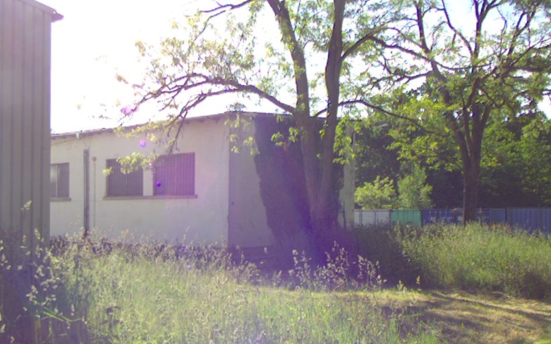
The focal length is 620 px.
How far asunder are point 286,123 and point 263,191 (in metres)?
2.73

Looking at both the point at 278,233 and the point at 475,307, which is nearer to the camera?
the point at 475,307

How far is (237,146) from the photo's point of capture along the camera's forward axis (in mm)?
16005

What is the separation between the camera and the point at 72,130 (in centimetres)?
2233

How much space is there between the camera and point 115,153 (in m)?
21.6

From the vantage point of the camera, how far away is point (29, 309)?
4.44m

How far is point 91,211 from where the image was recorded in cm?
2213

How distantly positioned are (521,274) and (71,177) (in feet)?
51.0

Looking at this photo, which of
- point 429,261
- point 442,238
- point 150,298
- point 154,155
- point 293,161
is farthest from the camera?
point 293,161

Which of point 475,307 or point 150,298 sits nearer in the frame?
point 150,298

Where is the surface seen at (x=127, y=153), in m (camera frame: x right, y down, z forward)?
(-5.18, -0.65, 21.41)

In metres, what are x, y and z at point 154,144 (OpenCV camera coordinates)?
(-4.08, -0.92, 20.75)

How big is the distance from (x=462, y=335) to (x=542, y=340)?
0.95m

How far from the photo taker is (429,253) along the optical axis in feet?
52.3

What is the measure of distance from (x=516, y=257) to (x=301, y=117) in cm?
688

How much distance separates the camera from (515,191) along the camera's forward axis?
281ft

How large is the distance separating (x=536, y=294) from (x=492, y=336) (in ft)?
18.2

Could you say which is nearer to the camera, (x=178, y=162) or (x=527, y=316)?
(x=527, y=316)

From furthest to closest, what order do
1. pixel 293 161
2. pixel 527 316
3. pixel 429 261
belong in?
pixel 293 161 > pixel 429 261 > pixel 527 316

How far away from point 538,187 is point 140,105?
67.8 metres

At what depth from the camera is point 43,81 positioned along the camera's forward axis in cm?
898

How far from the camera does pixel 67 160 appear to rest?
75.1 feet

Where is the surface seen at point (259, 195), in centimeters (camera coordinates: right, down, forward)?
(-58, 75, 2076)
